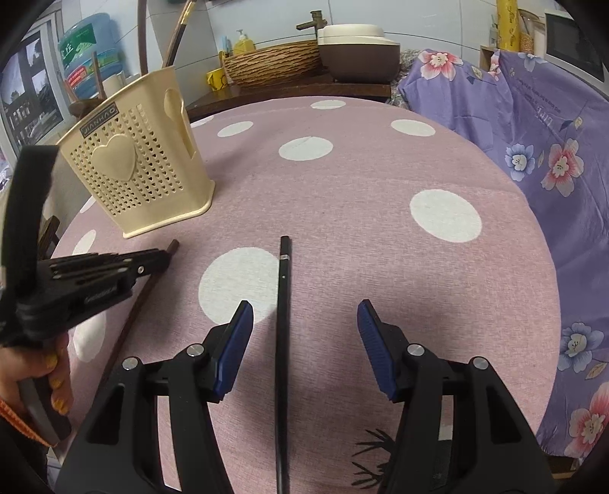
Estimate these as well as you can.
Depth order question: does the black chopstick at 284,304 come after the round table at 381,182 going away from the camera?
No.

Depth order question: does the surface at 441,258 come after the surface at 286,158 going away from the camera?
No.

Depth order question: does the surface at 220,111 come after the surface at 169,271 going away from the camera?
Yes.

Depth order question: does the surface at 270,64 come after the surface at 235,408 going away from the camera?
Yes.

